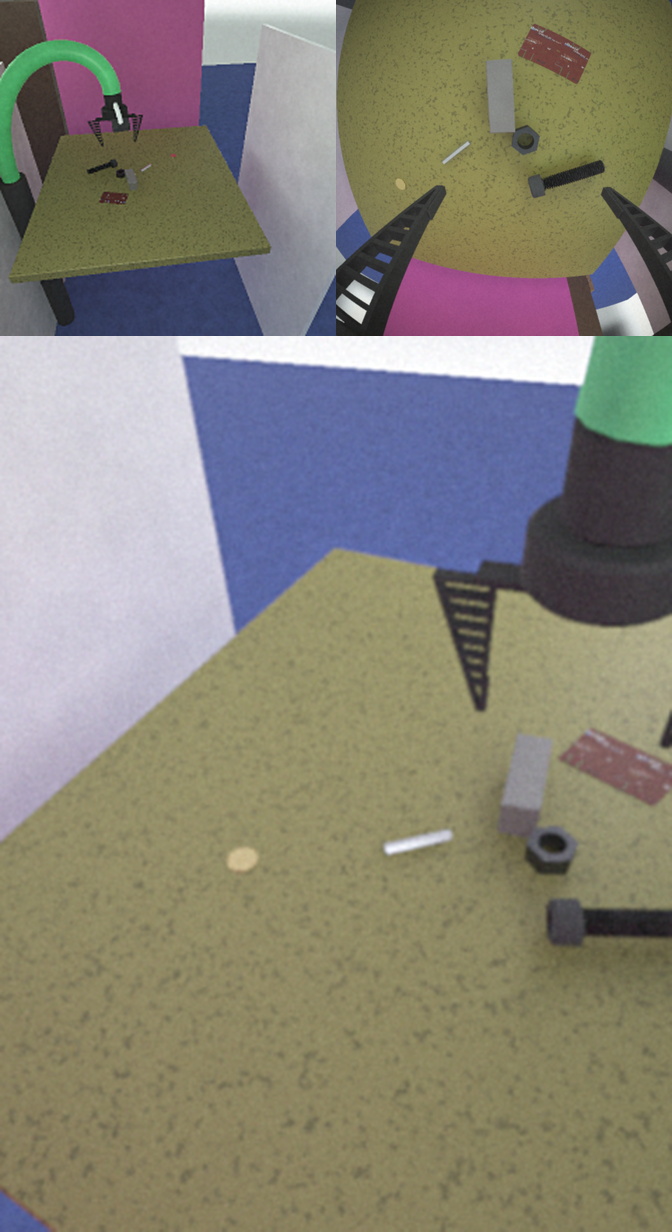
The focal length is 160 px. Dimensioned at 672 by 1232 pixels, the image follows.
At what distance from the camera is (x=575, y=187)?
0.24 m

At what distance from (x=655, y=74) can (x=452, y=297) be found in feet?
2.56

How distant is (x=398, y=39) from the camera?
15.4 cm

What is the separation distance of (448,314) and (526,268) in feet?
1.09

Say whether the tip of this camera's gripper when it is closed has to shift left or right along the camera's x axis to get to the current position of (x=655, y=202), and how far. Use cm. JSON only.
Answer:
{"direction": "right", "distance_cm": 41.8}

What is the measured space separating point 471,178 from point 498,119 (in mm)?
104

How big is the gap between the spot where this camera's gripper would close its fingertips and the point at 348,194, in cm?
69.2

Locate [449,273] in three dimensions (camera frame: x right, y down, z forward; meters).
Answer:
(-0.211, 0.397, 0.500)

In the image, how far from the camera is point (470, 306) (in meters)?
0.39

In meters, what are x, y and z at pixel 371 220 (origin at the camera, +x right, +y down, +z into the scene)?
(-0.344, 0.133, 0.307)

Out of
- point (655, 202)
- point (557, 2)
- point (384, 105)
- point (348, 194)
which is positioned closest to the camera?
point (557, 2)

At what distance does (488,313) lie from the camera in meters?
0.38

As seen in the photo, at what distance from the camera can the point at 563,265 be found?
0.32 m

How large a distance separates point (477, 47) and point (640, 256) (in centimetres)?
63.4

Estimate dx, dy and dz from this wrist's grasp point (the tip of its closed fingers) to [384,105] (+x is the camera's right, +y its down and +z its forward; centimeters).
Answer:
(-20.8, -11.4, 10.2)

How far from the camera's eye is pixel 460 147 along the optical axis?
213 millimetres

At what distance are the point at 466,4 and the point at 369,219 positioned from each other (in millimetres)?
497

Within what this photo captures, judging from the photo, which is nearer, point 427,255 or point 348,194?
point 427,255

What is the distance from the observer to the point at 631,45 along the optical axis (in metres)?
0.14

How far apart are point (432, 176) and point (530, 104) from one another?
7.13 inches

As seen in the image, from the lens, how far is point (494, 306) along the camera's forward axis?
0.40 meters

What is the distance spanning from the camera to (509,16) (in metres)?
0.14

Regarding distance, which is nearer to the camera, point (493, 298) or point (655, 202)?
point (655, 202)

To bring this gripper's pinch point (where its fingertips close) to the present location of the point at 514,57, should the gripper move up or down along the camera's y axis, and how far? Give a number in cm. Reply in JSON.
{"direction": "up", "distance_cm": 15.3}

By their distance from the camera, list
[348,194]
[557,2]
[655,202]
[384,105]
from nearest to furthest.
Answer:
[557,2], [384,105], [655,202], [348,194]

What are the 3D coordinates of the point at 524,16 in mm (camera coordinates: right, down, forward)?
(23, -195, 143)
